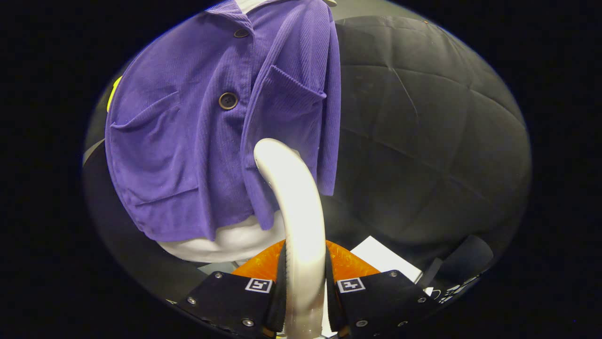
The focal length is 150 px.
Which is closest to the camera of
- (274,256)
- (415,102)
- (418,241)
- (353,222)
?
(274,256)

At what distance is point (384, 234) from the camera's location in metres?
0.53

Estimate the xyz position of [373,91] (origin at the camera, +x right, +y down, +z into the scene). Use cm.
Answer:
(25.0, -35.5, 44.8)

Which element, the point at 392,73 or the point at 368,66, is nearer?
the point at 392,73

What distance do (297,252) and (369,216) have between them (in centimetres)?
55.6

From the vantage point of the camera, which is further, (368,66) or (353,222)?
(353,222)

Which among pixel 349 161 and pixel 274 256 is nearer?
pixel 274 256

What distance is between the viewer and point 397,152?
437 millimetres

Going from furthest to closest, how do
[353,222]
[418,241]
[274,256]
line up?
[353,222] → [418,241] → [274,256]

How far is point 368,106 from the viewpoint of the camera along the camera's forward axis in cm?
48.1

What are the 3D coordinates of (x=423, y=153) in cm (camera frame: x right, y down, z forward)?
(36.1, -7.8, 36.3)

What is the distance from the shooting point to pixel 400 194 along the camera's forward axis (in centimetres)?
45.4

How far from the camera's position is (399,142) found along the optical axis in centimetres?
42.3

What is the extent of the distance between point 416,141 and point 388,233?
408 millimetres

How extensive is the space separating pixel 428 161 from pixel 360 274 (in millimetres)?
458

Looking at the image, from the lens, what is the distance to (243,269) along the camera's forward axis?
0.08 m

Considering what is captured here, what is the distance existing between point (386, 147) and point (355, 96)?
263 mm

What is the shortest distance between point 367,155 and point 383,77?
14.09 inches

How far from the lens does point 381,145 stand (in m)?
0.48

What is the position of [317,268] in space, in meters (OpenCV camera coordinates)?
(0.009, 0.077, 0.092)

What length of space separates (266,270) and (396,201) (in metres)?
0.52

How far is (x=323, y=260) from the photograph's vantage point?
0.10 m

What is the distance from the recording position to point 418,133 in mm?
362
